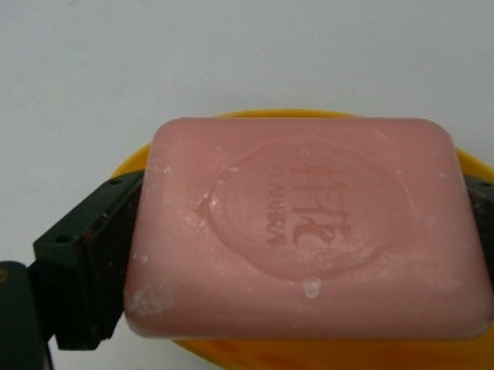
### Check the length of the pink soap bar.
roughly 73 mm

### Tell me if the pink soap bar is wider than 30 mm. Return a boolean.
true

